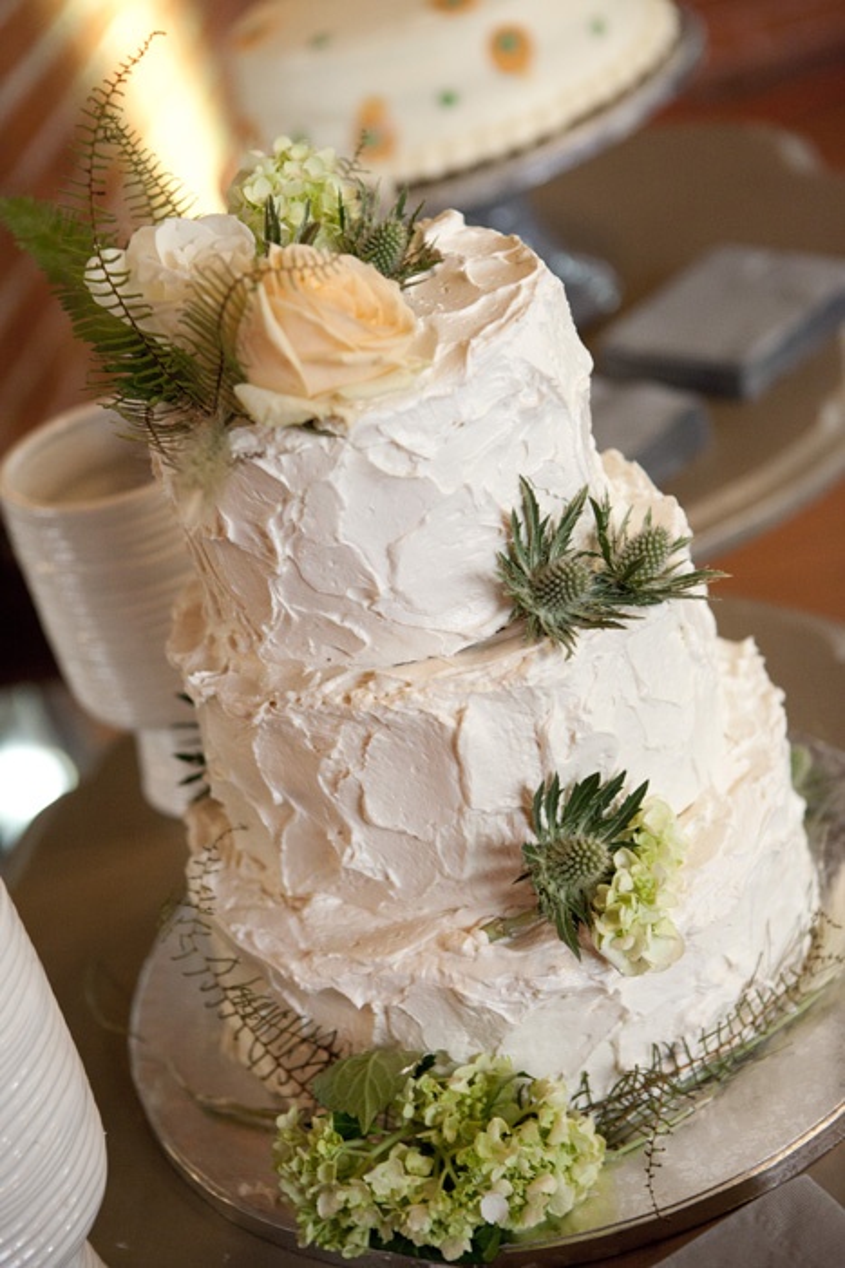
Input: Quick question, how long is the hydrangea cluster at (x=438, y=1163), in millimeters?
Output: close to 124 millimeters
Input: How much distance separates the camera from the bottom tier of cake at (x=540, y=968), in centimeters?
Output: I'd estimate 98.4 centimeters.
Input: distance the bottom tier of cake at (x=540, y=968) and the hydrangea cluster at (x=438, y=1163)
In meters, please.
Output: They're about 0.085 meters apart.
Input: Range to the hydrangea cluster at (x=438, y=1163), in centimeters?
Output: Around 96.6 centimeters.
